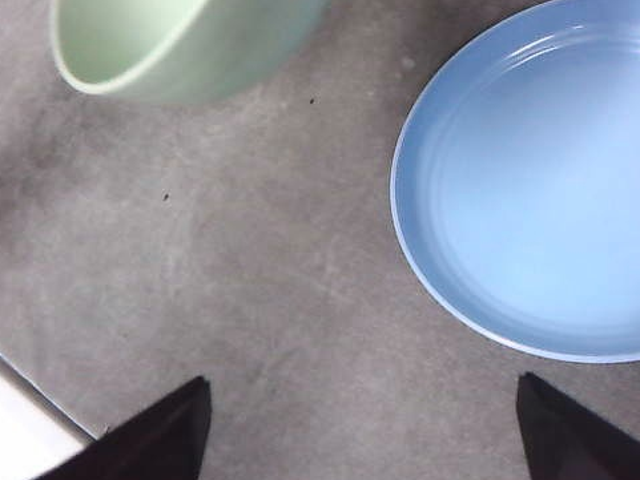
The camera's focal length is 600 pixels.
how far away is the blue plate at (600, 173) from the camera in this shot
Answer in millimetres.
Estimated at 303 mm.
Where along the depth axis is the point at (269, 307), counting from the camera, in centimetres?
Close to 36.0 cm.
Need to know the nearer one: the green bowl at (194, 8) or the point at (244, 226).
The green bowl at (194, 8) is in front.
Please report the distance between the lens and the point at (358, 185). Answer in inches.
14.4 in from the camera.
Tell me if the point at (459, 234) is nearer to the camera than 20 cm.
no
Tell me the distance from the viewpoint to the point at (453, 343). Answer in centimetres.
I'd estimate 30.5 cm.
